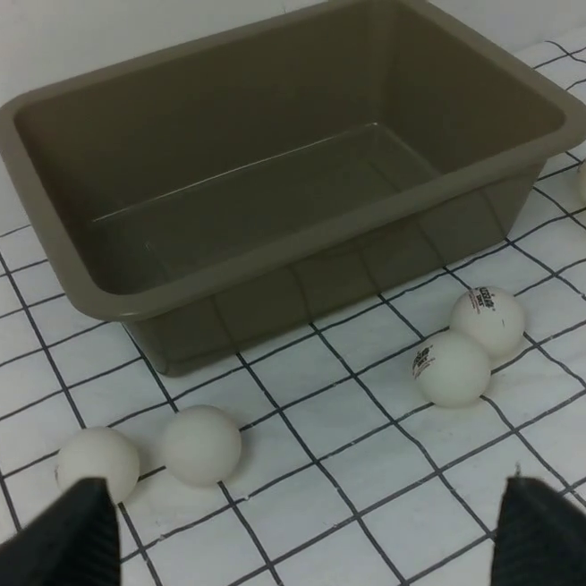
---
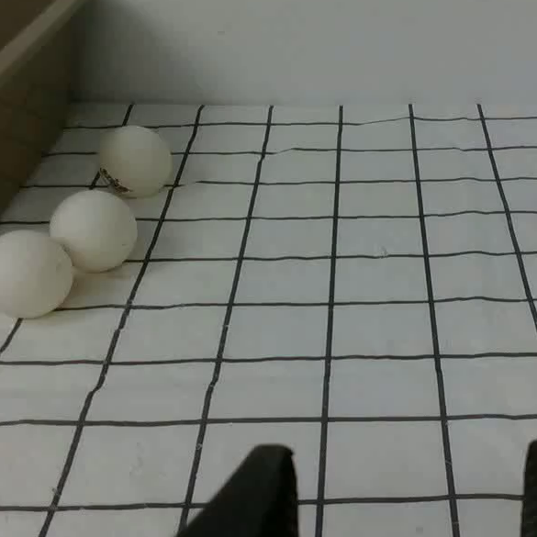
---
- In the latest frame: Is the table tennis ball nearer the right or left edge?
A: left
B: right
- A
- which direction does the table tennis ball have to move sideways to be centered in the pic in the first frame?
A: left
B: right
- A
